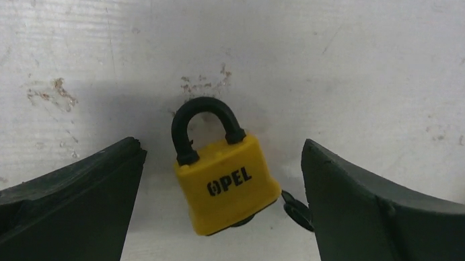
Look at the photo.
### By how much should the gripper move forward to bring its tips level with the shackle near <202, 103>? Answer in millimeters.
11 mm forward.

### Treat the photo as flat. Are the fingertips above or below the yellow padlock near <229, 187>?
In the photo, the fingertips are above the yellow padlock near <229, 187>.

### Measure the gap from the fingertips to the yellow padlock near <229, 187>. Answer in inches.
That's about 0.9 in.

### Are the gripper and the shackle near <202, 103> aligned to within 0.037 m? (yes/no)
yes

